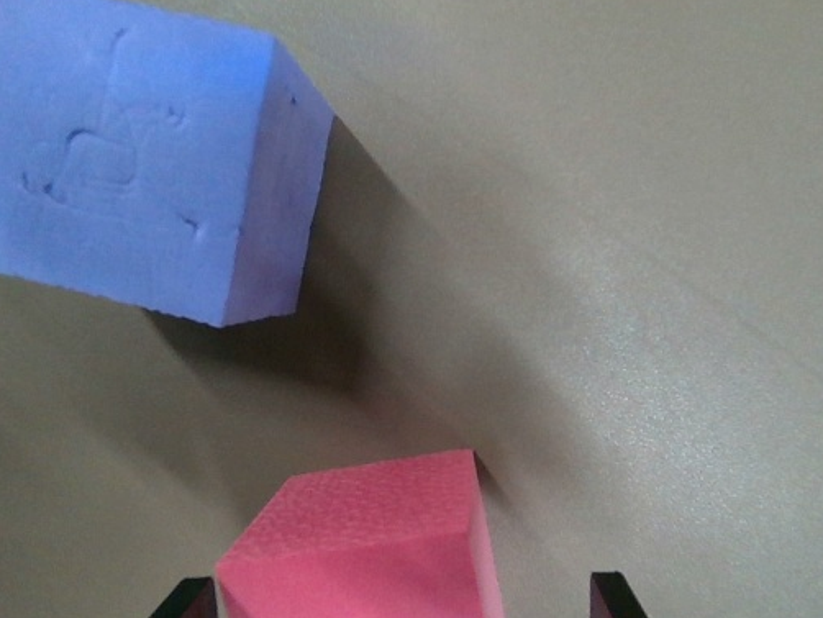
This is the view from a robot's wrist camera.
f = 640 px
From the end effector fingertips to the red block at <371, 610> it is 3 cm.
